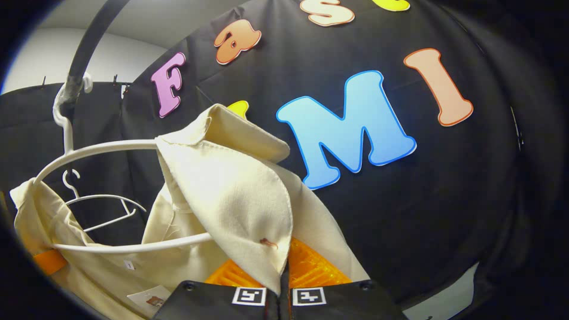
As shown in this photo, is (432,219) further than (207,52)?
No

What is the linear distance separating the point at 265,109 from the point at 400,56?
49.7 centimetres

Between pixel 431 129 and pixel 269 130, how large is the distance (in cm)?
50.8

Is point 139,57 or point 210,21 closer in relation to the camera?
point 210,21

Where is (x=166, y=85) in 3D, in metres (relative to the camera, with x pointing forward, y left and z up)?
(0.732, 0.569, 0.402)

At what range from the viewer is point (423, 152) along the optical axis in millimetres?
452

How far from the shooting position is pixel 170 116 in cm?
74.8

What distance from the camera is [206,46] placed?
66.6 centimetres

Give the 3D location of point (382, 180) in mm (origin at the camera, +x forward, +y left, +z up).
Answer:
(496, -281, -70)

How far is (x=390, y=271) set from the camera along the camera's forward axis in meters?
0.518

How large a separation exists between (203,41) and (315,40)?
1.719ft

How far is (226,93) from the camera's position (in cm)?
65.1

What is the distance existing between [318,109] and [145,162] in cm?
81.6

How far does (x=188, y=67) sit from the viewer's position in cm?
69.6

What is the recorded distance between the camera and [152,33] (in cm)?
133.5

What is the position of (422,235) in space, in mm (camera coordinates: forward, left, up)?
(481, -471, -297)

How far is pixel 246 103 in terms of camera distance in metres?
0.619

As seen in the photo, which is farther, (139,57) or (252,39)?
(139,57)

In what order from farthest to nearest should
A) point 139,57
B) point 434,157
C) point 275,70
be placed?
point 139,57 > point 275,70 > point 434,157

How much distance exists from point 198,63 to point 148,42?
1.928 meters

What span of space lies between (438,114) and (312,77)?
0.419 meters

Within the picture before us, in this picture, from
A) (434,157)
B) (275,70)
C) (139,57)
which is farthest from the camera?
(139,57)

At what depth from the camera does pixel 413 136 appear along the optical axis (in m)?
0.455
